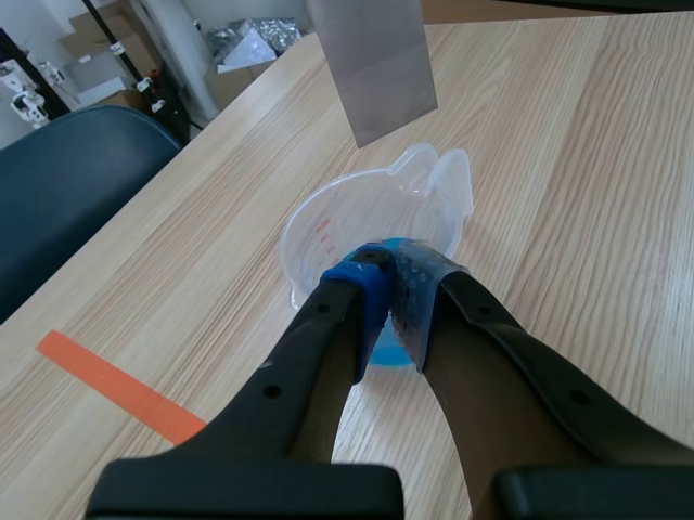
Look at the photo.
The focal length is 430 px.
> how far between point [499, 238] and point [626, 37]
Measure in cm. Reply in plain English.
Point [499, 238] and point [626, 37] sit about 29.1 cm from each other.
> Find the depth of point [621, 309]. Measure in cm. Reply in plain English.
The z-distance from the camera to point [621, 309] is 24.3 cm.
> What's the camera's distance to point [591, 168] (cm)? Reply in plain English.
Point [591, 168] has a depth from the camera of 31.8 cm.
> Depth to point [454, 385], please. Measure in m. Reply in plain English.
Seen from the camera, point [454, 385] lies at a depth of 0.098 m.
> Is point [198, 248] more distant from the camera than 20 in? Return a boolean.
False
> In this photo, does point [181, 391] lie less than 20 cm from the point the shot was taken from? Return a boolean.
False
